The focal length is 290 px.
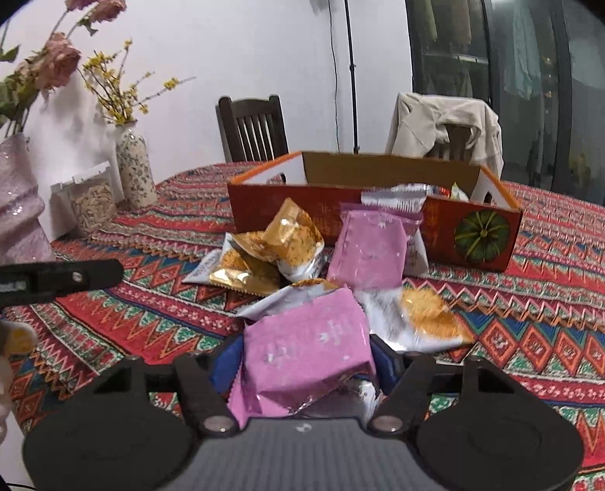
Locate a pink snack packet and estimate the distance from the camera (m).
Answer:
(311, 340), 0.117 m

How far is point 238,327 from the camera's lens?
21.1cm

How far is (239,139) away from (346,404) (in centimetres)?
96.8

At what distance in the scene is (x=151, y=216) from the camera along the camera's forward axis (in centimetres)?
46.0

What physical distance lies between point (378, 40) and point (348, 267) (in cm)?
189.5

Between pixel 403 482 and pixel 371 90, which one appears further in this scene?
pixel 371 90

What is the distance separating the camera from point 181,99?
736mm

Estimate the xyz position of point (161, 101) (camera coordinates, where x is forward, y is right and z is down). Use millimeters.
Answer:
(669, -394, -416)

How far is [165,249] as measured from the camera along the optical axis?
34.9 cm

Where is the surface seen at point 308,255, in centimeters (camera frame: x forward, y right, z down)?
(24.4, 0.5, 0.8)

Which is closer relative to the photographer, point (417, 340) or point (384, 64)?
point (417, 340)

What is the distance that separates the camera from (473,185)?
0.410m

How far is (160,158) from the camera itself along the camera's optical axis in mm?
712

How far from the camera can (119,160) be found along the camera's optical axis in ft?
1.621

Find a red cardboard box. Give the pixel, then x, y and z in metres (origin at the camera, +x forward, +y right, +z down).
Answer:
(438, 228), at (0.254, 0.130, -0.018)

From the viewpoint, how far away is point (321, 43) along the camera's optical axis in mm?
1464

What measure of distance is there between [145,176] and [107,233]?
15.5 cm

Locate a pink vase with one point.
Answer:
(14, 201)

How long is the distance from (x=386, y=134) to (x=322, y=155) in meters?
1.463

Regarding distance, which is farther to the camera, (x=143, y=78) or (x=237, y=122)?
(x=237, y=122)
